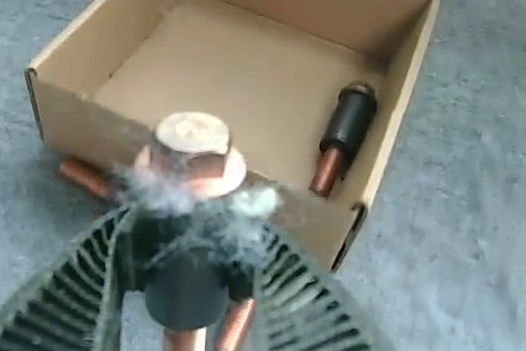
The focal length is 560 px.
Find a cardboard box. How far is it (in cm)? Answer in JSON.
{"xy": [237, 27], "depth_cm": 34.3}
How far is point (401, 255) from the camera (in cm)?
24.9
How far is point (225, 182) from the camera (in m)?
0.11
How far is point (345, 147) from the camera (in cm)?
26.9
